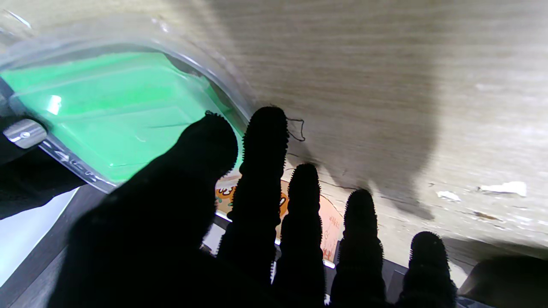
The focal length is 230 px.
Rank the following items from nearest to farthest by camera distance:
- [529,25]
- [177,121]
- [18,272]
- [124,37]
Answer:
[529,25] → [124,37] → [177,121] → [18,272]

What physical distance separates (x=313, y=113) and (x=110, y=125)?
0.460ft

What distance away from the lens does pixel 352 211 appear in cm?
13.4

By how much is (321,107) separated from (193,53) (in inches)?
2.22

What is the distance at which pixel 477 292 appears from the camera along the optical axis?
0.467 ft

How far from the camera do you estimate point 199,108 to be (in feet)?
0.418

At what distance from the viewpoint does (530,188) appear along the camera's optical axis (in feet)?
0.267

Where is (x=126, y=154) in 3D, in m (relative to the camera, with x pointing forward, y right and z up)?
(0.172, -0.114, 0.001)

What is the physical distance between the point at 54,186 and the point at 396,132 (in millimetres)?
236

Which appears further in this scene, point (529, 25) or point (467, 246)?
point (467, 246)

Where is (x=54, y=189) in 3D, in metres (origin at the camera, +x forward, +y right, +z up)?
(0.177, -0.174, -0.026)

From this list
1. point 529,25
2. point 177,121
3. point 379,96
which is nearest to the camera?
point 529,25

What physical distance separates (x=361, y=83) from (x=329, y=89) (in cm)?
1.1

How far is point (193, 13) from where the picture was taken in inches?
2.98

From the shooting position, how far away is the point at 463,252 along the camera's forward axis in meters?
0.175

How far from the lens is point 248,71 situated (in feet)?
0.297

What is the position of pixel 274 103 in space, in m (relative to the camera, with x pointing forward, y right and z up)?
(0.102, -0.002, 0.023)

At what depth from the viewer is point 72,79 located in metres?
0.134

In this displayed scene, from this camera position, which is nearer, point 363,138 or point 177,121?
point 363,138

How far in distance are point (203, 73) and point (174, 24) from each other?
23mm

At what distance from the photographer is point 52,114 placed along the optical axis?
6.12 inches

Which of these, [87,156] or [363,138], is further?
[87,156]
